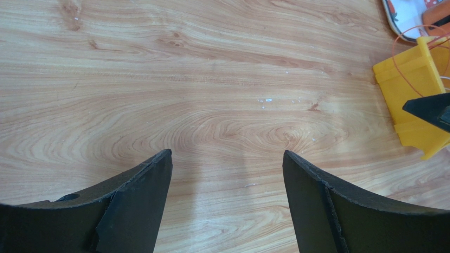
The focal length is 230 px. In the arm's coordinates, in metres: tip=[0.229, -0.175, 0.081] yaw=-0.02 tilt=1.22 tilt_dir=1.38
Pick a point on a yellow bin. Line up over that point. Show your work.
Yellow bin: at (407, 79)
Where the gripper would land: (192, 170)
Offset right in the picture ≈ 0.321 m
Offset up in the picture ≈ 0.155 m
Picture right, in the arm's axes = (cos(yaw), sin(yaw)) = (cos(-0.02), sin(-0.02)) = (1.000, -0.020)
Picture up, in the arm's axes = (-sin(yaw), cos(yaw)) = (0.020, 1.000)
Move = offset right × picture right + offset up × picture up = 0.321 × (1.000, -0.020) + 0.155 × (0.020, 1.000) = (0.324, 0.149) m
Goal = tip + move = (0.229, -0.175) + (0.324, 0.149) = (0.553, -0.026) m
Distance to move = √(0.324² + 0.149²) = 0.357 m
Lined up to begin with (within 0.02 m)? 0.357 ≥ 0.02, so no
